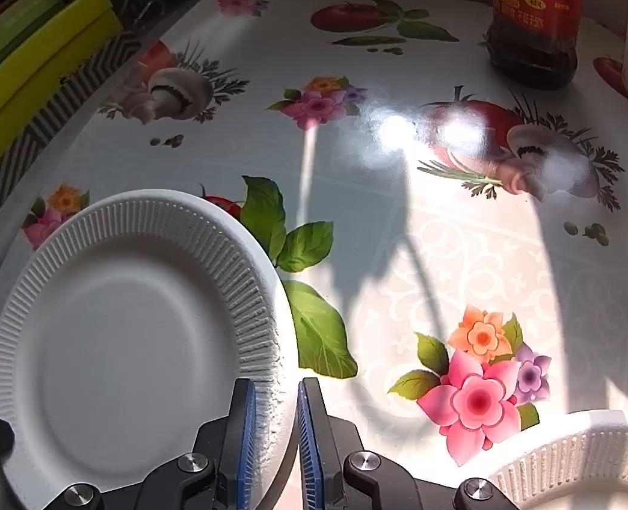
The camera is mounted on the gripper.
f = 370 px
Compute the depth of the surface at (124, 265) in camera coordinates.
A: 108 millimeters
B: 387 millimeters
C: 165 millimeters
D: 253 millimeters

C

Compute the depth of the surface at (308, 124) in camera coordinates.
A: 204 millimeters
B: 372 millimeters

A

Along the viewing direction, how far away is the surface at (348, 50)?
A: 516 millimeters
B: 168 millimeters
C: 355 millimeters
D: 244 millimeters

D

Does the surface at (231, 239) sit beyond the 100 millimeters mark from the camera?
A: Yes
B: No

A

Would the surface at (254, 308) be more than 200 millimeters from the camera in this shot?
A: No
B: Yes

A

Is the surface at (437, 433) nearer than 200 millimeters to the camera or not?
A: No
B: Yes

B

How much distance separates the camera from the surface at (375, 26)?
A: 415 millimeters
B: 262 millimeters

B

